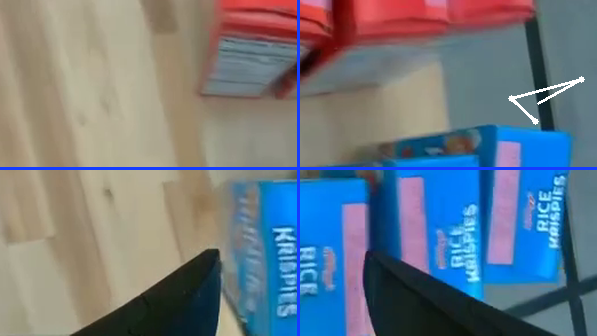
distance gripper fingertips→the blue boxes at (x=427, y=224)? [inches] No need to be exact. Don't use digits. Three inches
